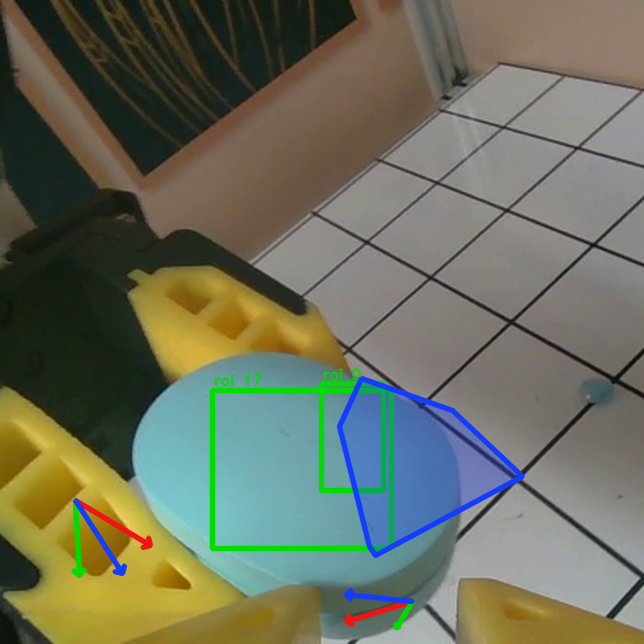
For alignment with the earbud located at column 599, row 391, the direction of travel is right.
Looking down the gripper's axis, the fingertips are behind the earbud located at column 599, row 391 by 12.7 in.
